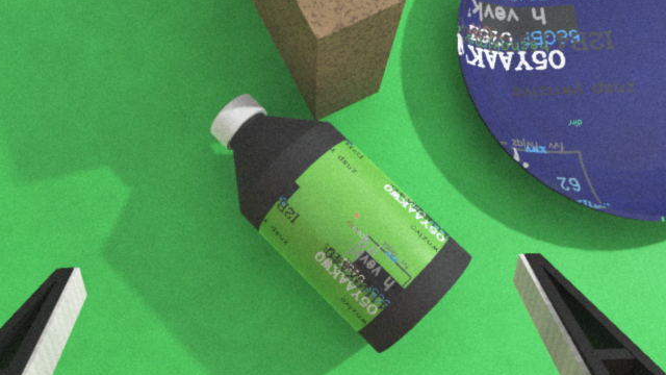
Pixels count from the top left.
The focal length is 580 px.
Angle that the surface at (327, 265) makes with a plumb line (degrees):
47
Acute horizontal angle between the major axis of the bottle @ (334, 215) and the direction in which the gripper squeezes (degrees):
47
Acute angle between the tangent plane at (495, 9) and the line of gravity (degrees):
66
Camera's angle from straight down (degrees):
13
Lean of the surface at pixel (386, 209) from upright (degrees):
64
